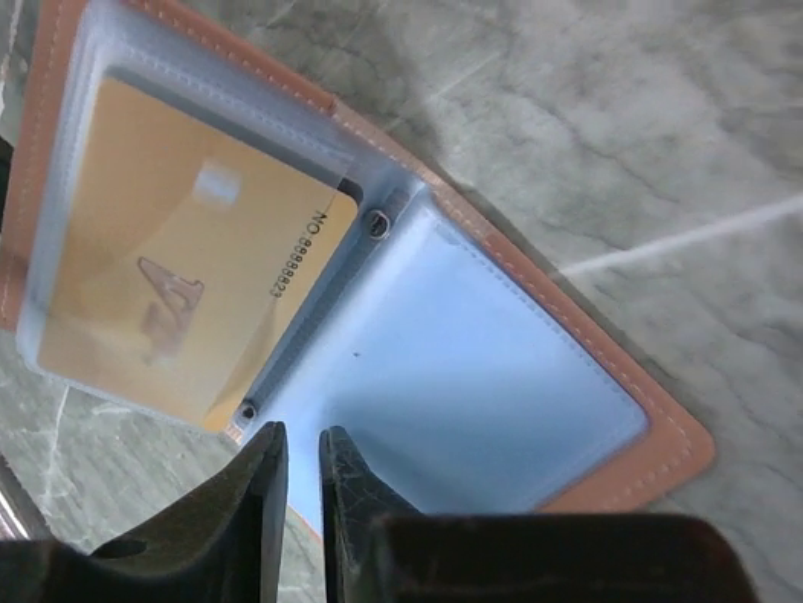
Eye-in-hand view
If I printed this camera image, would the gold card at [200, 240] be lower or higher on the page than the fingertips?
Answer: In the camera image, the gold card at [200, 240] appears higher than the fingertips.
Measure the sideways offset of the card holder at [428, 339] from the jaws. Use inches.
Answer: It's 1.0 inches to the right.
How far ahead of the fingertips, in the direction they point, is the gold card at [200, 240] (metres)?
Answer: Approx. 0.018 metres.
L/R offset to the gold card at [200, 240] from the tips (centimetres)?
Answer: It's 2.3 centimetres to the left.
